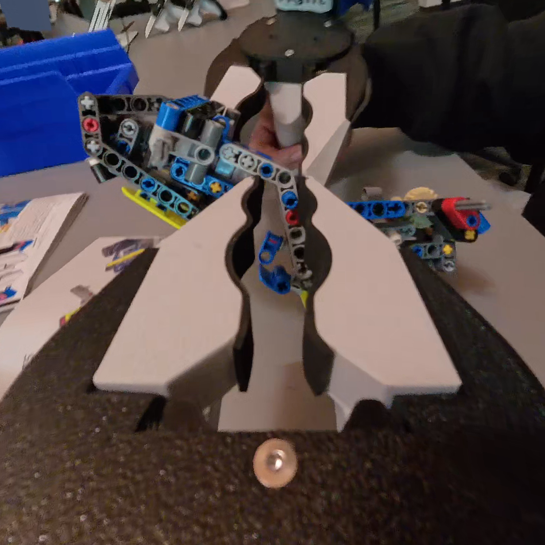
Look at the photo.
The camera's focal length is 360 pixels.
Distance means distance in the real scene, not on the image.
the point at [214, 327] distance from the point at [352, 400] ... 31 mm.
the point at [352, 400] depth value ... 74 mm.
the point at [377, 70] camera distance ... 268 mm.
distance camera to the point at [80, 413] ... 65 mm.
